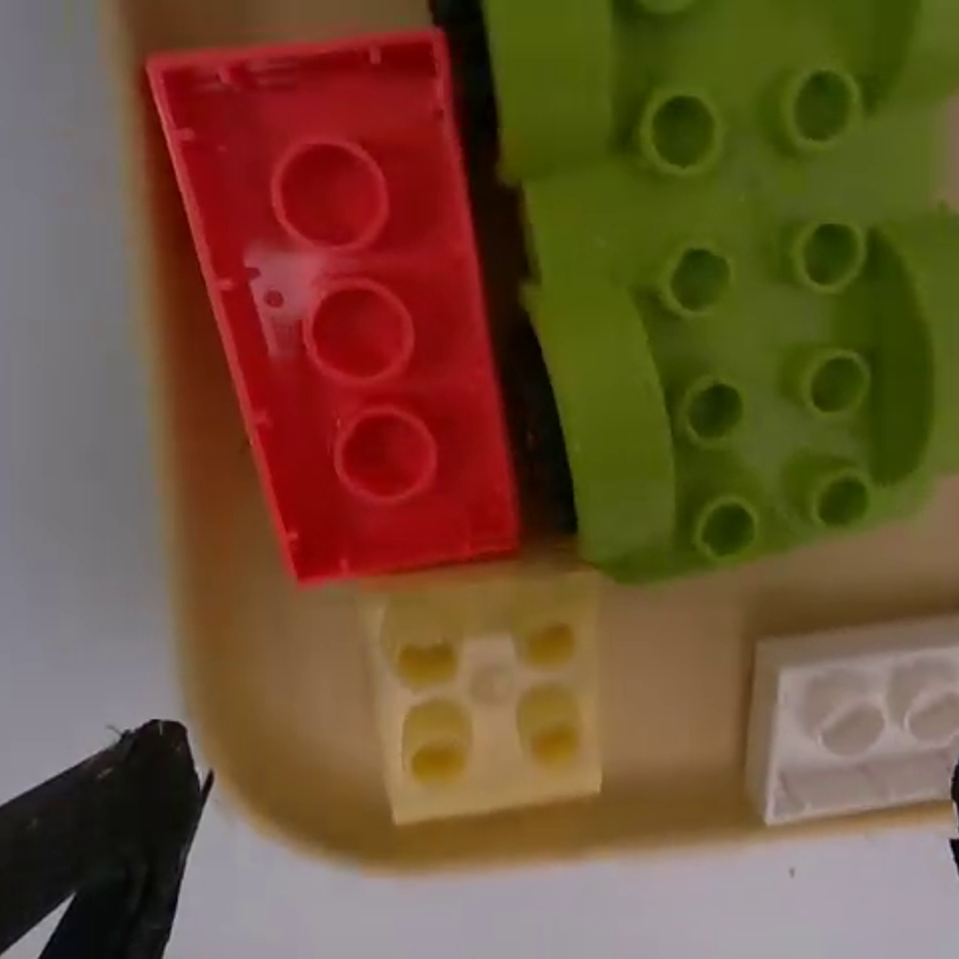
Prompt: Are the gripper and the white block @ (914, 704) aligned to within 3.7 centimetres?
Response: No.

Prompt: With depth held fixed, what translation aligns the gripper with the red block @ (344, 300)?
Response: Left 2.8 centimetres, up 5.1 centimetres.

Prompt: how far the pale yellow block @ (490, 696) from gripper fingers
Response: 2.1 centimetres.

Prompt: How far must the end effector move forward until its tips are level with the white block @ (914, 704)?
Response: 3.7 centimetres.

Prompt: I'd like the distance from the camera to the red block @ (344, 300).
Response: 9.4 centimetres.

